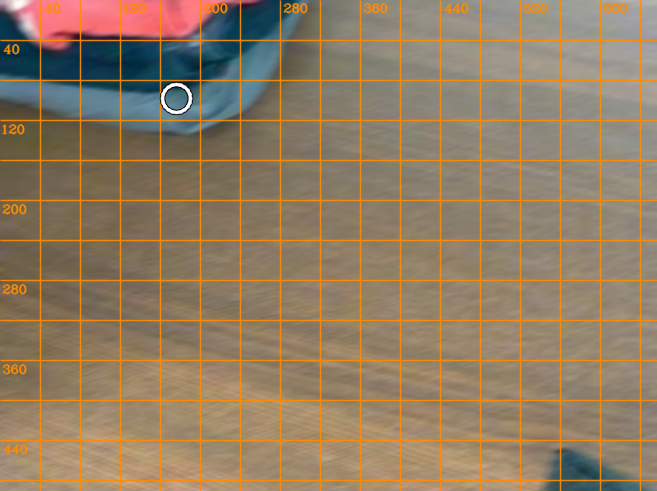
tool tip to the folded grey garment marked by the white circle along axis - 35.0 cm
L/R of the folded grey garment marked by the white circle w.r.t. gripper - left
